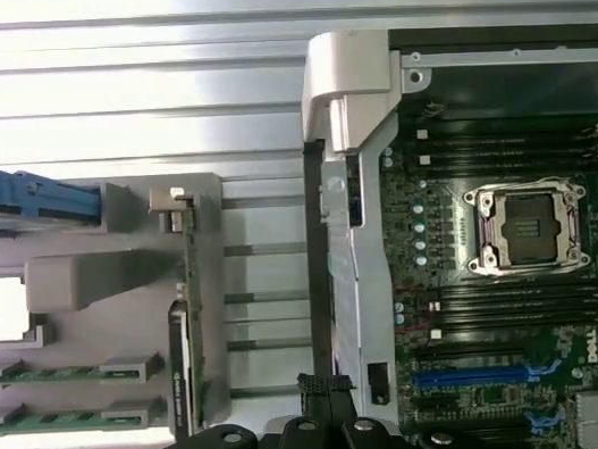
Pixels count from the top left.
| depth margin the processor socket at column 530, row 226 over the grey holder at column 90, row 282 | 11.1 centimeters |
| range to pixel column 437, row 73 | 22.6 centimeters |
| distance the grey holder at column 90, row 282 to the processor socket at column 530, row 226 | 32.7 centimeters |
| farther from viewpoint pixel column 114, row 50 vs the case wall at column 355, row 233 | Pixel column 114, row 50 |
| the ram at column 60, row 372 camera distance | 35.6 centimeters |
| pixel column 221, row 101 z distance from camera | 38.1 centimeters |
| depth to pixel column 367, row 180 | 22.7 centimeters |
